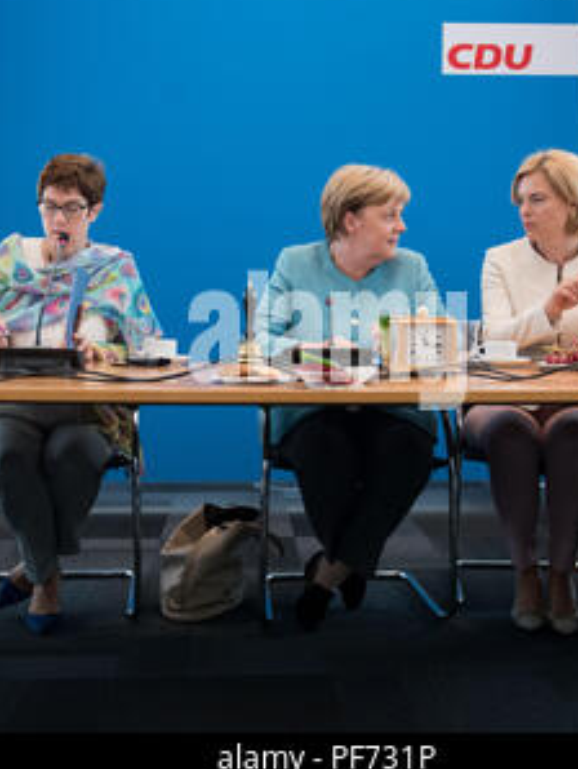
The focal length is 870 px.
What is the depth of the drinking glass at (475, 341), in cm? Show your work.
Edges: (470, 319), (474, 359)
Actual size ≈ 10.0 cm
Apparent size = √((474 - 470)² + (359 - 319)²) = 40 px
Depth = focal length · actual size / apparent size = 870 · 10.0 / 40 = 217.5 cm
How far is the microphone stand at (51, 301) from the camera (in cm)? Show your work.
Edges: (43, 239), (41, 346)
Actual size ≈ 29.5 cm
Apparent size = √((43 - 41)² + (346 - 239)²) = 107 px
Depth = focal length · actual size / apparent size = 870 · 29.5 / 107 = 239.9 cm
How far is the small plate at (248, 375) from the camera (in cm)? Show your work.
Edges: (215, 375), (290, 375)
Actual size ≈ 14.2 cm
Apparent size = 290 - 215 = 75 px
Depth = focal length · actual size / apparent size = 870 · 14.2 / 75 = 164.7 cm
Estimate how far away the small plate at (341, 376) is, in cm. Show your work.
Edges: (297, 379), (378, 375)
Actual size ≈ 14.7 cm
Apparent size = √((378 - 297)² + (379 - 375)²) = 81 px
Depth = focal length · actual size / apparent size = 870 · 14.7 / 81 = 157.9 cm
